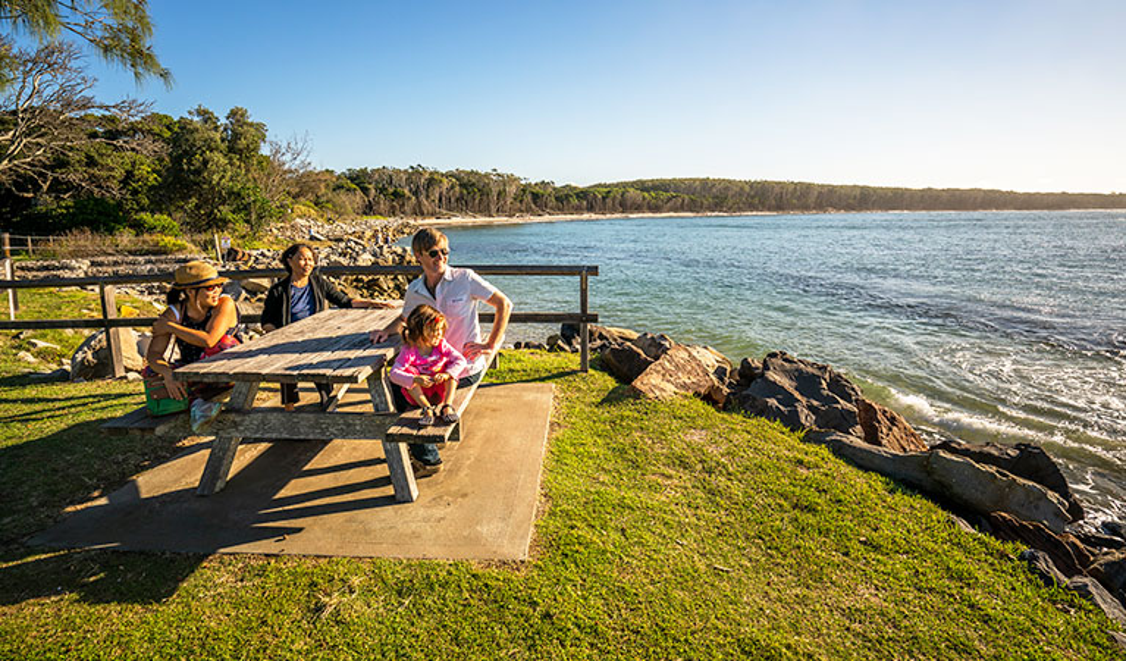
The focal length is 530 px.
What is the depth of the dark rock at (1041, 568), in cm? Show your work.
Edge pixels: (1026, 549), (1061, 587)
Physical size: about 30.9 cm
Size in the image = sqrt((1061 - 1026)^2 + (587 - 549)^2) = 52 px
Depth = focal length * physical size / size in the image = 530 * 30.9 / 52 = 314.9 cm
